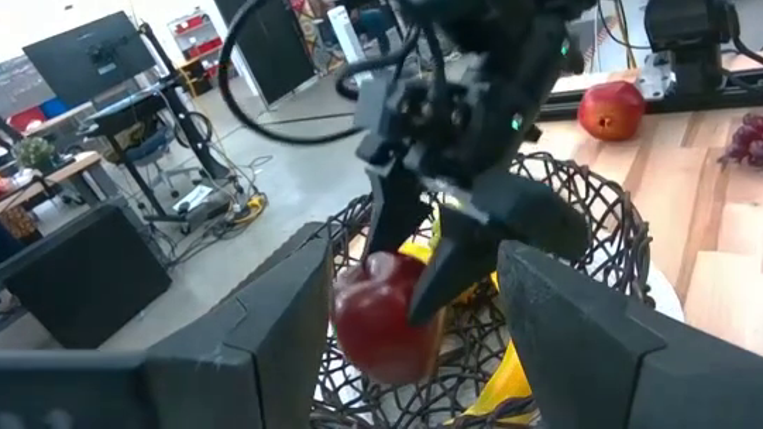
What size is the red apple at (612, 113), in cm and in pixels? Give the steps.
Real size ≈ 7.4 cm
Opposite edges: (612, 82), (612, 140)
Apparent size = 140 − 82 = 58 px
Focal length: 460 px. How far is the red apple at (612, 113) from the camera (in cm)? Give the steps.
Depth = focal length × real size ÷ apparent size = 460 × 7.4 ÷ 58 = 58.7 cm
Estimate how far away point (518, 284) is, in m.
0.092
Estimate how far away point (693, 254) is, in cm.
40.0
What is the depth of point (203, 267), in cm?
278.8
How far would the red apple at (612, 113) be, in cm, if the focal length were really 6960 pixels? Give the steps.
Depth = focal length × real size ÷ apparent size = 6960 × 7.4 ÷ 58 = 888.0 cm
